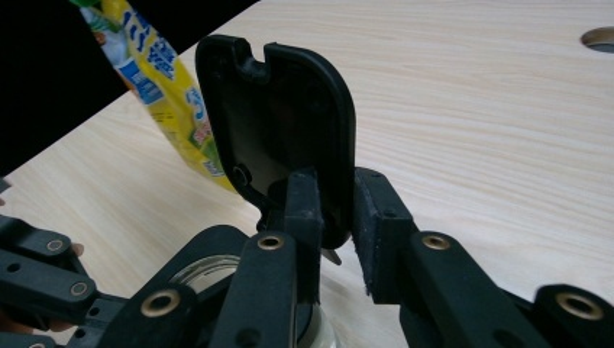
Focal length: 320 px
Question: How much distance separates the camera from point (451, 215)?
(a) 0.219 meters (b) 0.142 meters (c) 0.093 meters
Answer: a

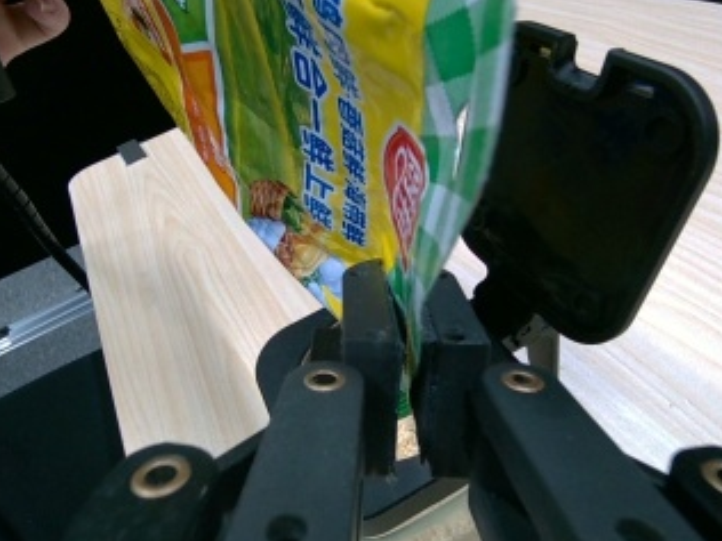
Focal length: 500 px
Question: How much distance separates the camera from point (570, 320)?
(a) 0.291 meters (b) 0.095 meters (c) 0.200 meters (d) 0.138 meters
Answer: d

